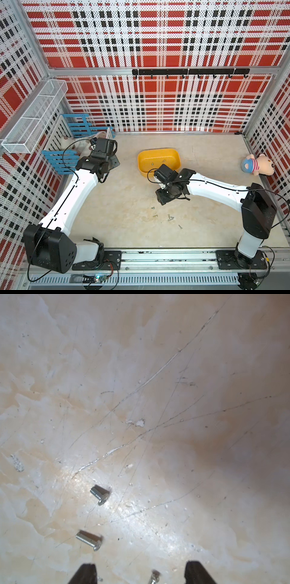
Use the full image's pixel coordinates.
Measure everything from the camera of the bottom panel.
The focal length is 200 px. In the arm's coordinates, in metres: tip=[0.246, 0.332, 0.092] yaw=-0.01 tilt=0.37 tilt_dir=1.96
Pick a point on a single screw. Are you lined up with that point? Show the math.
Single screw: pixel (89, 540)
Going straight down, the gripper lands at: (152, 515)
Offset right in the image: about -0.057 m
Offset up in the image: about -0.024 m
Image right, in the arm's axes = (cos(yaw), sin(yaw)) = (cos(-0.01), sin(-0.01)) = (1.000, -0.010)
Image up, in the arm's axes = (-sin(yaw), cos(yaw)) = (0.010, 1.000)
Move = offset right * image right + offset up * image up = -0.057 * (1.000, -0.010) + (-0.024) * (0.010, 1.000) = (-0.057, -0.023) m
Goal = tip + move = (0.246, 0.332) + (-0.057, -0.023) = (0.189, 0.309) m
Distance to move = sqrt((-0.057)^2 + (-0.023)^2) = 0.061 m
Lined up (within 0.02 m)? 0.061 >= 0.02, so no
